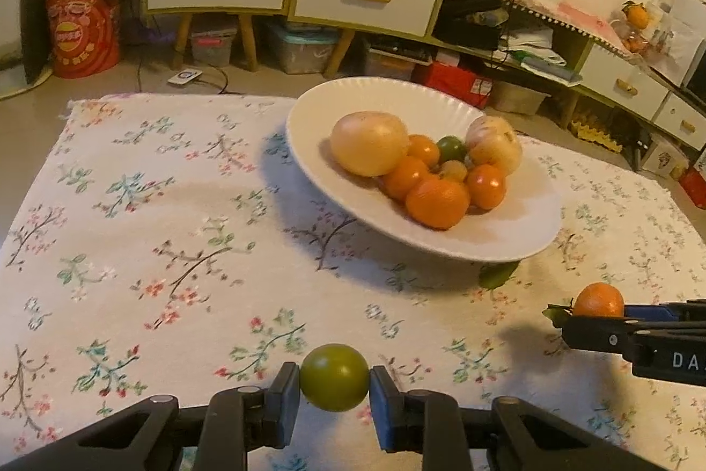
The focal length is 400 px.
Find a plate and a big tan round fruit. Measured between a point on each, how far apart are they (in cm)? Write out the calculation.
Plate: pixel (522, 225), depth ~ 25.5 cm
Big tan round fruit: pixel (367, 140), depth ~ 23.4 cm
Difference across the image ~ 12.1 cm
Depth difference = 25.5 - 23.4 = 2.1 cm
Total distance = sqrt(difference across the image**2 + depth difference**2) = sqrt(12.1**2 + 2.1**2) = 12.3 cm
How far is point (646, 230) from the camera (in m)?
0.352
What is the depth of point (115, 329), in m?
0.185
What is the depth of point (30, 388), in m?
0.153
